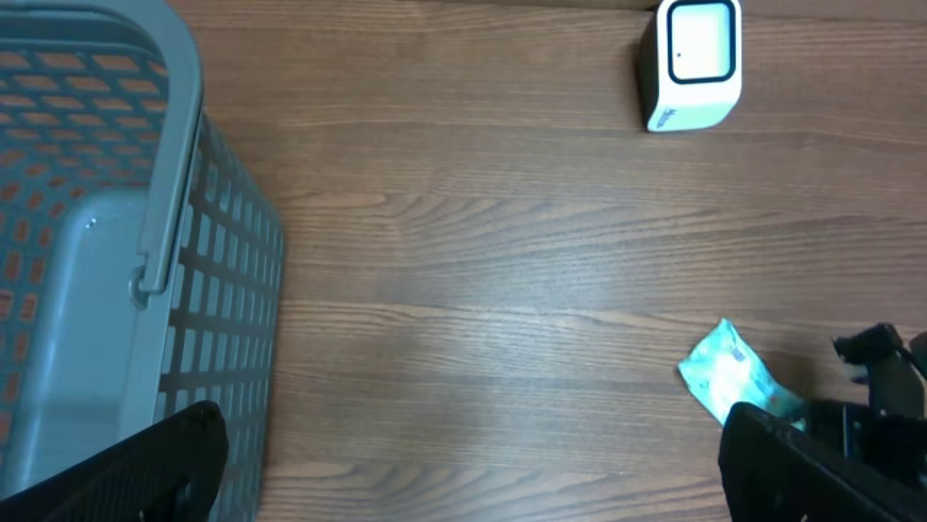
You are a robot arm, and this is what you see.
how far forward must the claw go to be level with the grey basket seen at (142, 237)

13.3 centimetres

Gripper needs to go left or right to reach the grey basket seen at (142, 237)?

Left

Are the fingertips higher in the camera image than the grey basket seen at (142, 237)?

No

